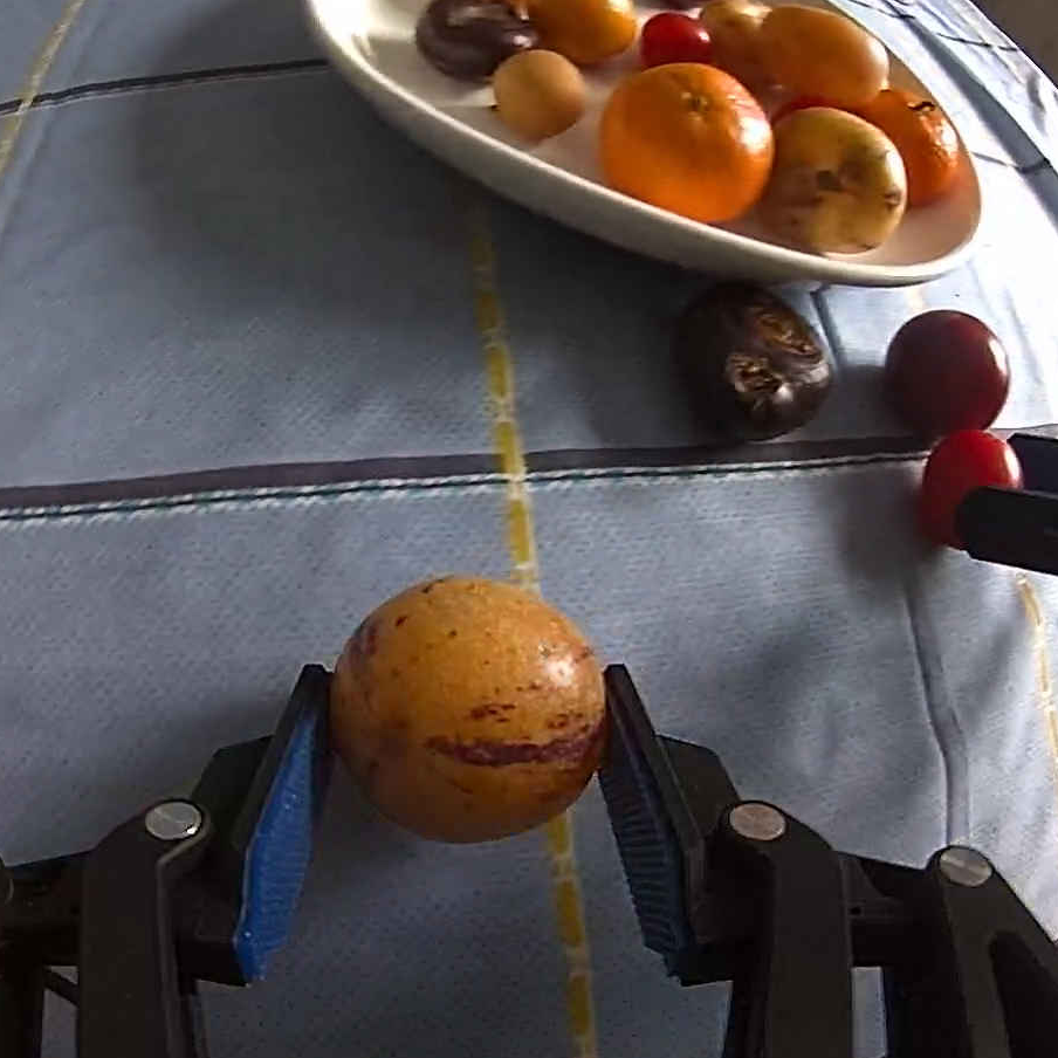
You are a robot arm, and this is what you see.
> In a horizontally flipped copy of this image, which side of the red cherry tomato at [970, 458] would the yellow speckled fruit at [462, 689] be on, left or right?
right
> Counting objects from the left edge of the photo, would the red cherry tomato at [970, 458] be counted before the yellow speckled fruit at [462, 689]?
no
